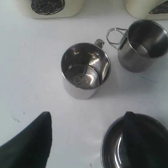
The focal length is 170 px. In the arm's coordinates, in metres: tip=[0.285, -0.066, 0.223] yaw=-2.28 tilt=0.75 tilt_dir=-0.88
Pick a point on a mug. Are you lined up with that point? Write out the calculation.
Mug: at (85, 69)
Going straight down, the gripper lands at: (68, 139)
Gap right in the image ≈ 0.028 m
Gap up in the image ≈ 0.130 m
Image right, in the arm's axes = (cos(yaw), sin(yaw)) = (cos(-2.28), sin(-2.28)) = (-0.651, -0.759)
Image up, in the arm's axes = (-sin(yaw), cos(yaw)) = (0.759, -0.651)
Move = gap right × image right + gap up × image up = 0.028 × (-0.651, -0.759) + 0.130 × (0.759, -0.651) = (0.080, -0.106) m
New position = tip + move = (0.285, -0.066) + (0.080, -0.106) = (0.365, -0.172) m
Distance to move = √(0.080² + (-0.106)²) = 0.133 m
Lined up (within 0.02 m)? 0.133 ≥ 0.02, so no
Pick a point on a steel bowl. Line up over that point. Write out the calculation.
Steel bowl: at (111, 146)
Going straight down, the gripper lands at: (68, 139)
Gap right in the image ≈ 0.073 m
Gap up in the image ≈ -0.011 m
Image right, in the arm's axes = (cos(yaw), sin(yaw)) = (cos(-2.28), sin(-2.28)) = (-0.651, -0.759)
Image up, in the arm's axes = (-sin(yaw), cos(yaw)) = (0.759, -0.651)
Move = gap right × image right + gap up × image up = 0.073 × (-0.651, -0.759) + (-0.011) × (0.759, -0.651) = (-0.056, -0.048) m
New position = tip + move = (0.285, -0.066) + (-0.056, -0.048) = (0.229, -0.114) m
Distance to move = √((-0.056)² + (-0.048)²) = 0.074 m
Lined up to begin with (within 0.02 m)? 0.074 ≥ 0.02, so no
